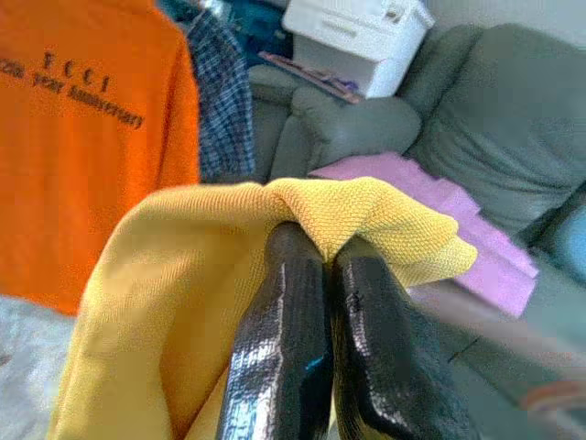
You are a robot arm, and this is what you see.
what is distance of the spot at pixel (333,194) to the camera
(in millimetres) 88 mm
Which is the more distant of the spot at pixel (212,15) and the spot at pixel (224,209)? the spot at pixel (212,15)
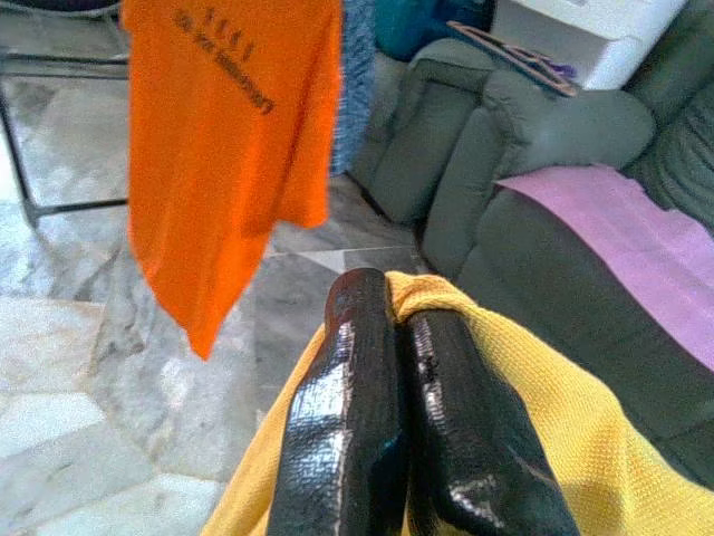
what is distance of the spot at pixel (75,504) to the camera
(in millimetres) 693 mm
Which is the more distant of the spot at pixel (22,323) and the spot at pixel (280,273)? the spot at pixel (280,273)
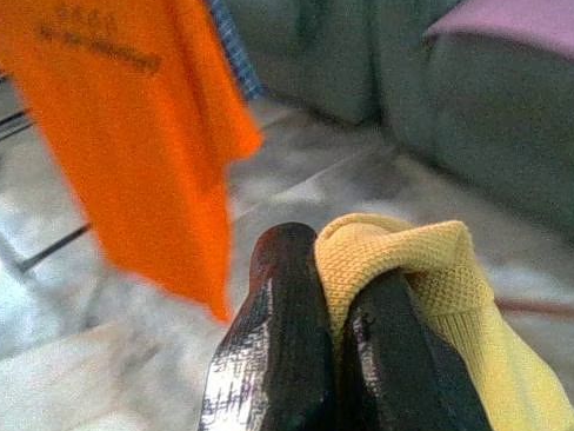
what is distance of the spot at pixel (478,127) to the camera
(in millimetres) 982 mm
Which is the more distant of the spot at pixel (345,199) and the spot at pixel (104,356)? the spot at pixel (345,199)
